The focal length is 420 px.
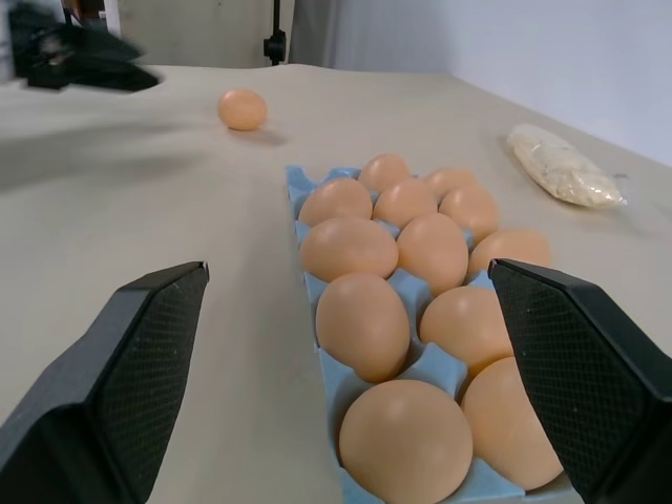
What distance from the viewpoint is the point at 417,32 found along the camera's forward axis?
2.922 ft

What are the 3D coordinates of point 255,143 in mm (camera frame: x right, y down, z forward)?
(-72, -103, 403)

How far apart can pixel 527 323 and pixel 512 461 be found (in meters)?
0.083

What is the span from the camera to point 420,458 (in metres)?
0.132

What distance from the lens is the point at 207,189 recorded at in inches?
12.34

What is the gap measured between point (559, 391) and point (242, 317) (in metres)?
0.162

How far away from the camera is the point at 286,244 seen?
27.1 cm

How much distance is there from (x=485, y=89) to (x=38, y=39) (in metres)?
0.723

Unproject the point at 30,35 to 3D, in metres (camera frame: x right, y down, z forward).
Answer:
(-0.200, -0.143, 0.275)

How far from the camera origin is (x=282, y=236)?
27.8cm

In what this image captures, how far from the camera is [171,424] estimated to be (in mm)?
77

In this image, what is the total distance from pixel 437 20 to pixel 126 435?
960 millimetres

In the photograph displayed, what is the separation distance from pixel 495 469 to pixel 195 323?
0.384 ft

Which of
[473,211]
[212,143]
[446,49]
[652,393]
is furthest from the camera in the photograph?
[446,49]

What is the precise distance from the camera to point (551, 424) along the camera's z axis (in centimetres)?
7.6

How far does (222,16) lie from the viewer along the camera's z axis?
2.936 feet

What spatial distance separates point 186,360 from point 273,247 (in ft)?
0.594

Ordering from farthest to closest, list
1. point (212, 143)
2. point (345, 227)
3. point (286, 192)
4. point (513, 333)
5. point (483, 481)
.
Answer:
point (212, 143), point (286, 192), point (345, 227), point (483, 481), point (513, 333)

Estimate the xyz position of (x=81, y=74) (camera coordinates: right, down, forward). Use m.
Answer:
(-0.184, -0.130, 0.304)

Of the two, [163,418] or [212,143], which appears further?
[212,143]

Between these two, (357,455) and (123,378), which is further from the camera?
(357,455)

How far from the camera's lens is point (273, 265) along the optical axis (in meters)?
0.251

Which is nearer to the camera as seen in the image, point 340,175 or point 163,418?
point 163,418
